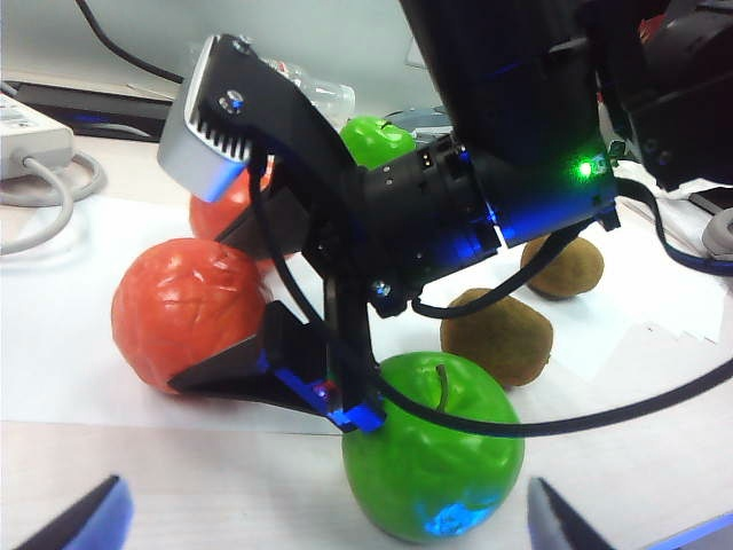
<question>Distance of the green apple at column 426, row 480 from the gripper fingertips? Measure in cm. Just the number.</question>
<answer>11.8</answer>
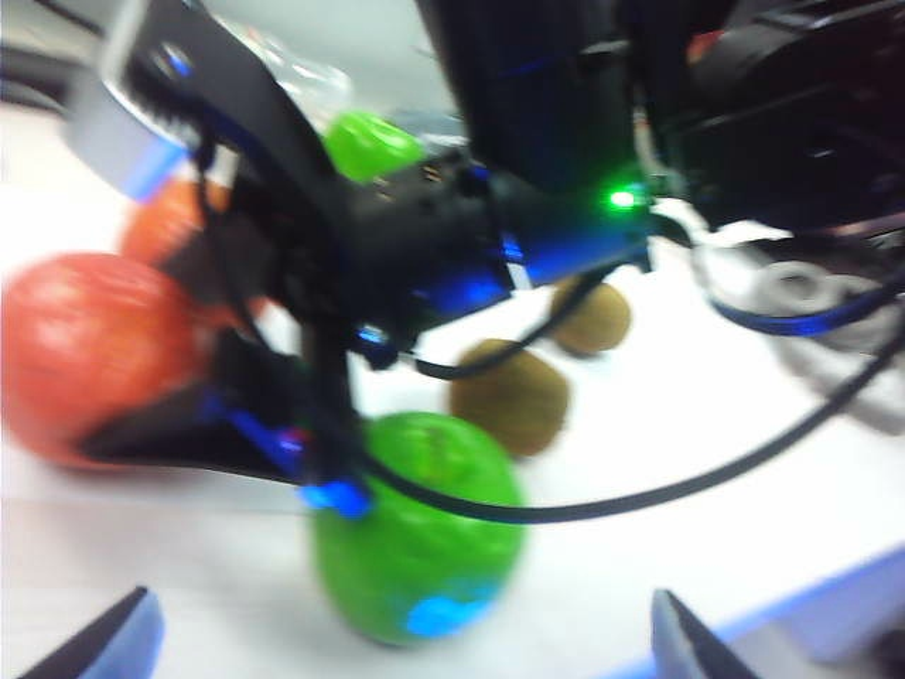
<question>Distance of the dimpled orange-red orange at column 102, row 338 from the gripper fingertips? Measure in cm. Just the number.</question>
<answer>16.5</answer>
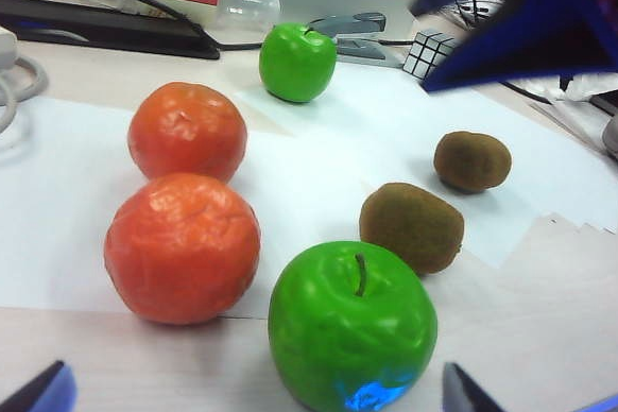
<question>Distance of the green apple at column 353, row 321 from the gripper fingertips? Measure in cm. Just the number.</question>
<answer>11.7</answer>
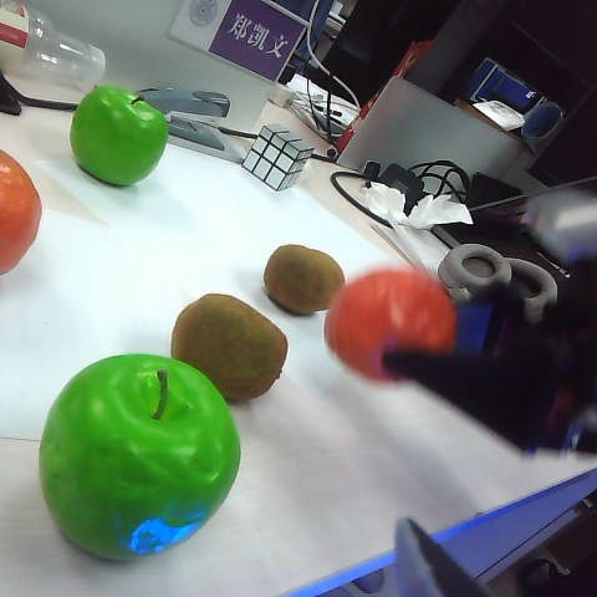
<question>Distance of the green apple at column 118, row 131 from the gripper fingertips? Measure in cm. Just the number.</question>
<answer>41.2</answer>
